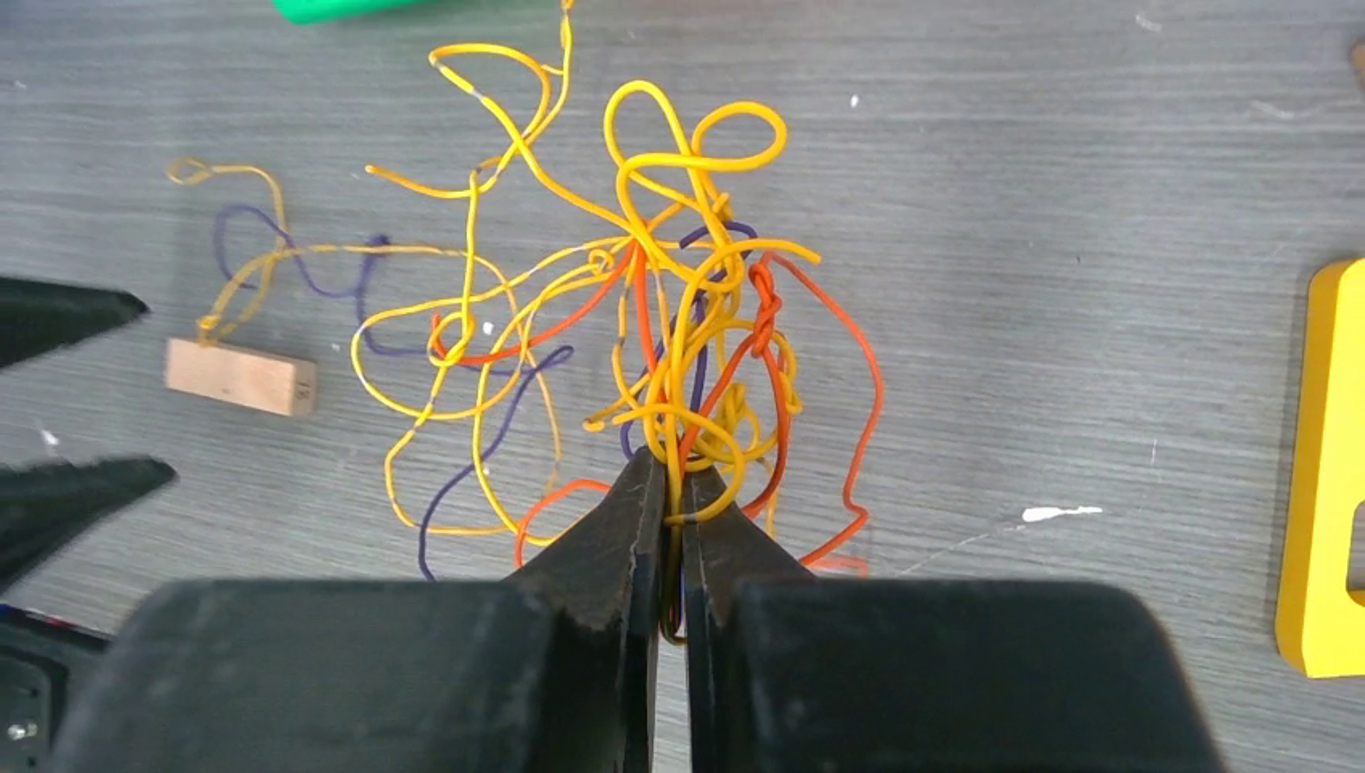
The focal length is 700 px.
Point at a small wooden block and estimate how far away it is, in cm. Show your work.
Location: (268, 382)
Endpoints: (235, 404), (245, 350)
Size in the image = √((245 - 235)² + (404 - 350)²) = 55 px
Actual size ≈ 2.6 cm
Distance = focal length × actual size / size in the image = 700 × 2.6 / 55 = 33.1 cm
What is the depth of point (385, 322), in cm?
31.4
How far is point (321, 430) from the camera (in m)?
0.33
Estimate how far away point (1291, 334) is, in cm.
22.2
